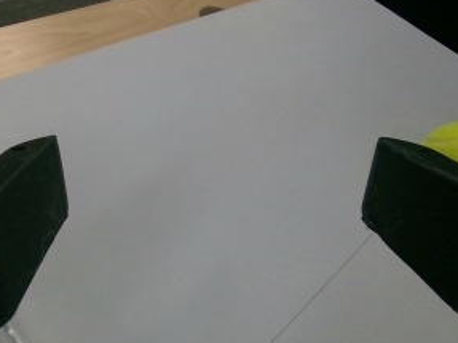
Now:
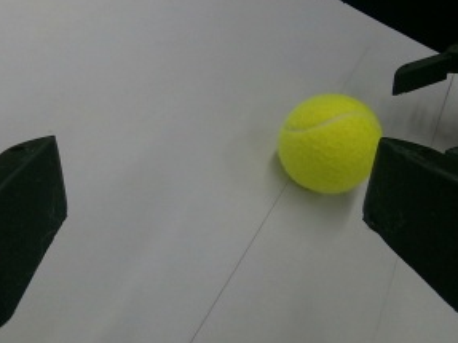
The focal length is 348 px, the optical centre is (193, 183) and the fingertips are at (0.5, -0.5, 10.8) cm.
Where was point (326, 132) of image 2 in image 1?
out of view
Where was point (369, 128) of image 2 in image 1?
out of view
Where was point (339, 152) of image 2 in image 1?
out of view
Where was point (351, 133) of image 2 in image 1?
out of view
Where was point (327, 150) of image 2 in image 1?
out of view
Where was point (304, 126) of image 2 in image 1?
[446, 139]
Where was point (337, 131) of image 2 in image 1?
out of view
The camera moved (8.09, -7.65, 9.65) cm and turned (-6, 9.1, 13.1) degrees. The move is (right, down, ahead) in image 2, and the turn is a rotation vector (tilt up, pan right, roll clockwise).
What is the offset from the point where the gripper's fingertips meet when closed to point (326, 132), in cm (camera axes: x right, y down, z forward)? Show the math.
Same point in image 1: out of view, so can't triangulate
Estimated depth ≈ 20.9 cm
Right of the camera = (x − centre x) × depth ÷ focal length = (326 − 193) × 20.9 ÷ 348 = 8.0 cm
Down from the camera = (y − centre y) × depth ÷ focal length = (132 − 183) × 20.9 ÷ 348 = -3.1 cm
Offset = (right, down, depth) − fingertips = (8.0, -3.1, 20.9) − (0.5, -0.5, 10.8) = (7.5, -2.6, 10.1) cm
Between the fingers? no
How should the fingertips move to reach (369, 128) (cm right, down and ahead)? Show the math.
Same point in image 1: out of view, so can't triangulate
Estimated depth ≈ 21.0 cm
Right of the camera = (x − centre x) × depth ÷ focal length = (369 − 193) × 21.0 ÷ 348 = 10.6 cm
Down from the camera = (y − centre y) × depth ÷ focal length = (128 − 183) × 21.0 ÷ 348 = -3.3 cm
Offset = (right, down, depth) − fingertips = (10.6, -3.3, 21.0) − (0.5, -0.5, 10.8) = (10.1, -2.8, 10.2) cm
Between the fingers? no
